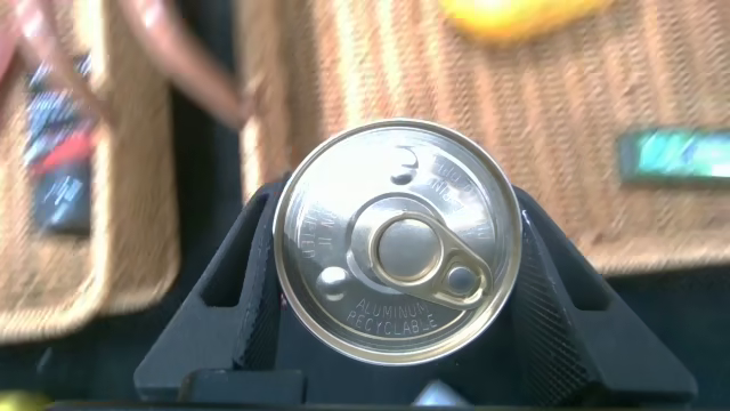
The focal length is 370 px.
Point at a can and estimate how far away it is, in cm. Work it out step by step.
Pixel: (397, 242)
Endpoints: (274, 242), (520, 242)
Span in the image = 520 - 274 = 246 px
Actual span ≈ 6.9 cm
Distance = focal length · actual span / span in the image = 370 · 6.9 / 246 = 10.4 cm
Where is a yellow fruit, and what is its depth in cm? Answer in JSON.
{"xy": [509, 17], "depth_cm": 20.5}
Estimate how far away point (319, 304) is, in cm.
10.3
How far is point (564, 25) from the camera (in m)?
0.228
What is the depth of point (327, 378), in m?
0.231
